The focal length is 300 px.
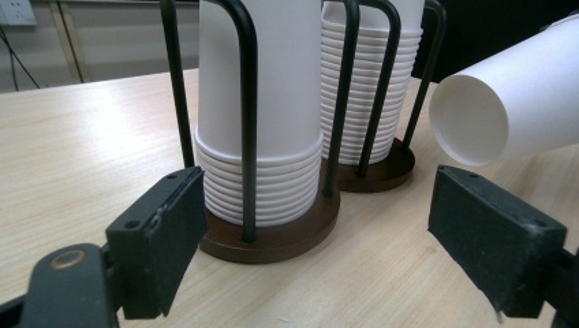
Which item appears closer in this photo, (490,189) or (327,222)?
(490,189)

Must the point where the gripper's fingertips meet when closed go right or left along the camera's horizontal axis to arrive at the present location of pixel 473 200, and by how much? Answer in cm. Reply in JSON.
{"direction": "right", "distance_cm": 3.8}

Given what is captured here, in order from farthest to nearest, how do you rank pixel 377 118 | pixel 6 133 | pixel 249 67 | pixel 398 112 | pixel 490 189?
pixel 6 133, pixel 398 112, pixel 377 118, pixel 249 67, pixel 490 189

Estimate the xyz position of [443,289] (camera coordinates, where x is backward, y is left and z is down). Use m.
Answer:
(-0.157, -0.082, 0.067)

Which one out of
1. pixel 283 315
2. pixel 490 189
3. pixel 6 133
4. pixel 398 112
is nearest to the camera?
pixel 490 189

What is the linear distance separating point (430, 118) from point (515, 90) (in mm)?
49

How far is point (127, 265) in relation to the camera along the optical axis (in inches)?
2.52

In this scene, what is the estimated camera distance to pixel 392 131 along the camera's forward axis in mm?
233

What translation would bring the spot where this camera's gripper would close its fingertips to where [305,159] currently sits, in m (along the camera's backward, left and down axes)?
(-0.046, 0.001, -0.010)

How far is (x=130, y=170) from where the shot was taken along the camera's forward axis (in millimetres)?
233

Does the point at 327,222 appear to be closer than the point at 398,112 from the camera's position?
Yes

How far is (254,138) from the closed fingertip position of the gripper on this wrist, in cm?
3.5

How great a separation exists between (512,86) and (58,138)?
34.2 centimetres

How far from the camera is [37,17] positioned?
44.61 inches

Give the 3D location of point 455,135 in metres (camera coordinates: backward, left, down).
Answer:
(-0.179, -0.100, -0.017)

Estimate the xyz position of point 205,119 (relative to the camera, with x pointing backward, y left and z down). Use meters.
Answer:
(-0.153, 0.044, -0.023)

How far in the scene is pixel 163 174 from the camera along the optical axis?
23.0cm

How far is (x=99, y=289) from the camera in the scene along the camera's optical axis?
0.168ft

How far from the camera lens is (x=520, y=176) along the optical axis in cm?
26.4

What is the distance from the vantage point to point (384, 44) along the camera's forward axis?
0.616 feet

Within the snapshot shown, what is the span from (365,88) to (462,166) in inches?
5.52

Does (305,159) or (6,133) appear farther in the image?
(6,133)

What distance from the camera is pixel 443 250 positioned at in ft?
0.59

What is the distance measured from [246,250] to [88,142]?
0.20 m

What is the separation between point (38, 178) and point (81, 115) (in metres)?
0.12

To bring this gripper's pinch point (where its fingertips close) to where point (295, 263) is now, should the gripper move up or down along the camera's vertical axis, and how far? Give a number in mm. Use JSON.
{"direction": "down", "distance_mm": 48}

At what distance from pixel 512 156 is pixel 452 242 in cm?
11.0
